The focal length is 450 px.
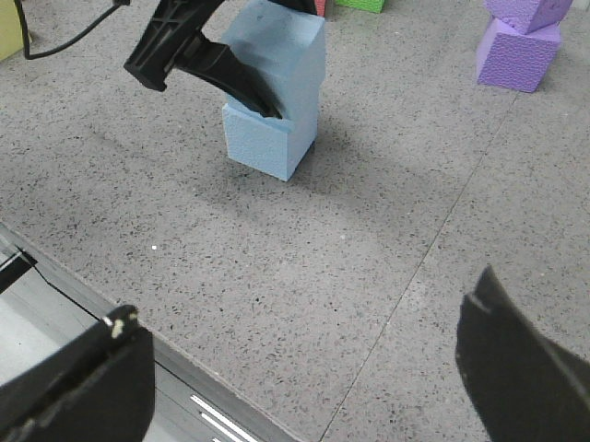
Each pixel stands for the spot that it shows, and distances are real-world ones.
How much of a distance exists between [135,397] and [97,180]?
1.052 feet

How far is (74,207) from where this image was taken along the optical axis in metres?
0.372

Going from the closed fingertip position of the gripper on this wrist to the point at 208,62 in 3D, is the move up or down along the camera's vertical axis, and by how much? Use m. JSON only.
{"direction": "up", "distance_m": 0.122}

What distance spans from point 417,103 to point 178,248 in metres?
0.282

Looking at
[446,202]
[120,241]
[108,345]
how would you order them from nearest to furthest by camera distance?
[108,345] → [120,241] → [446,202]

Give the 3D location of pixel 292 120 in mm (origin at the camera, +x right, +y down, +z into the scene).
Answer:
(0, -69, 347)

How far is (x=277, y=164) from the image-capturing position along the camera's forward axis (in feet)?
1.261

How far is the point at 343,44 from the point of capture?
52.6 centimetres

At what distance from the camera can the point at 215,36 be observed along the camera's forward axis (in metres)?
0.526

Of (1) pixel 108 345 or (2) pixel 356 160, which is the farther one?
(2) pixel 356 160

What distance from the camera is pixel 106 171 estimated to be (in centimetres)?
39.6

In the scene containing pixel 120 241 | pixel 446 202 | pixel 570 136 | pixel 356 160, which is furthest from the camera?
pixel 570 136

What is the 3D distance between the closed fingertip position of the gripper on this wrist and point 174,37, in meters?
0.210

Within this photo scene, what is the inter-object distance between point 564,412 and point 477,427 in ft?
0.802

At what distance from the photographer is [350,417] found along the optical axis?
28.3cm

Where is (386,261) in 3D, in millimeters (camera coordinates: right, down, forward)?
(73, 39, 352)

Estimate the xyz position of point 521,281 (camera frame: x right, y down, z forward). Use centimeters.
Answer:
(17.3, 5.4, 34.6)

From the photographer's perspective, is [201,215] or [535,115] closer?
[201,215]

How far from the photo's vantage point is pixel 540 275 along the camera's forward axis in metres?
0.350

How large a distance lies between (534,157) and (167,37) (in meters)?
0.343

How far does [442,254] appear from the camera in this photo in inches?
14.10

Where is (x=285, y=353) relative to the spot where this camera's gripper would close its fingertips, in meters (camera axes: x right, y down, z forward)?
(-0.008, 0.064, 0.189)

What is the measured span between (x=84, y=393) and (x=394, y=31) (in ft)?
1.795

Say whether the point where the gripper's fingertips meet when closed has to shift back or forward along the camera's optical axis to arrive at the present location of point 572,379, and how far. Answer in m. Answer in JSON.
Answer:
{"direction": "back", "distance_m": 0.041}

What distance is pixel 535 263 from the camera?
35.6 cm

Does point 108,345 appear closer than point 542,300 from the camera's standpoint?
Yes

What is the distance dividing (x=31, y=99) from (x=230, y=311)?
304 mm
